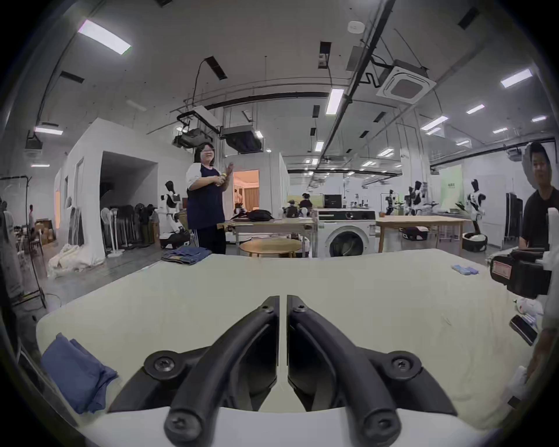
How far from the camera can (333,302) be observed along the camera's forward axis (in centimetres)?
35.6

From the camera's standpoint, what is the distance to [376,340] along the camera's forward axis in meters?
0.209

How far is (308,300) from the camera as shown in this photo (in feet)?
1.271

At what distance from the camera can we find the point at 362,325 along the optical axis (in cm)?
25.5

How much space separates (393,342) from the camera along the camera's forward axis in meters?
0.186

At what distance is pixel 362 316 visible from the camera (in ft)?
0.903

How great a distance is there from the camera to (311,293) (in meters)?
0.412
